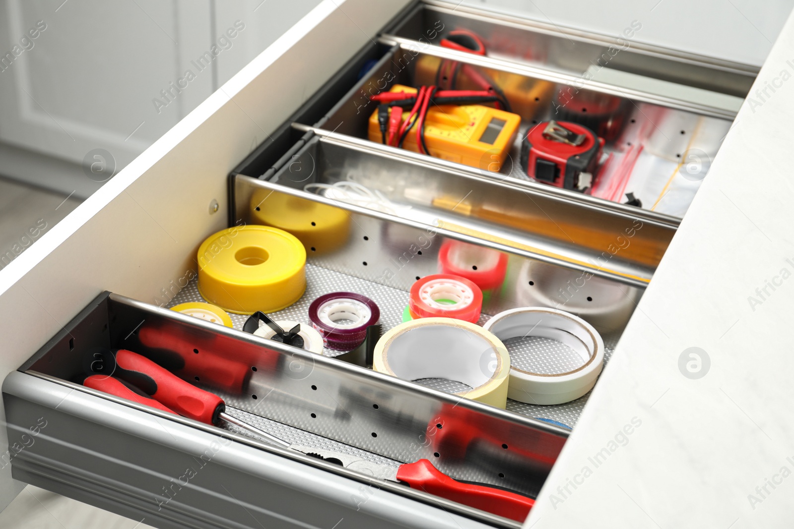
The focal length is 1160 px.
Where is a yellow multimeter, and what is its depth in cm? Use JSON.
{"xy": [460, 132], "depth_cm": 95.2}
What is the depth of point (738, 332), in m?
0.511
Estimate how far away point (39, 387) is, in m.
0.649
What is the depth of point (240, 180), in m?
0.825
